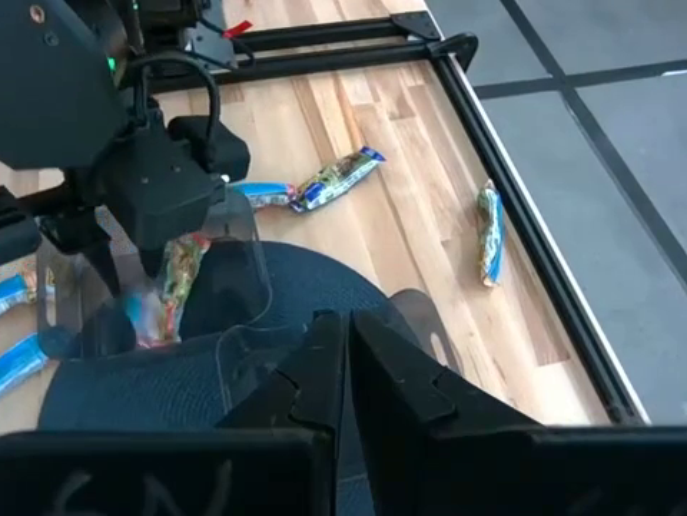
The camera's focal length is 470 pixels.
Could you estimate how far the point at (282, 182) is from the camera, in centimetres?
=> 55.8 centimetres
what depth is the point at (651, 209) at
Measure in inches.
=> 68.9 inches
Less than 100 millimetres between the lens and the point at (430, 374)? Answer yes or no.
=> Yes
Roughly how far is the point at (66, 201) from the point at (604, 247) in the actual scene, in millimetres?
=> 1731 millimetres
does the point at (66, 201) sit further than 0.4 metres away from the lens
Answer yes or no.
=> No
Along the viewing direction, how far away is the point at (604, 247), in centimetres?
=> 164.6 centimetres
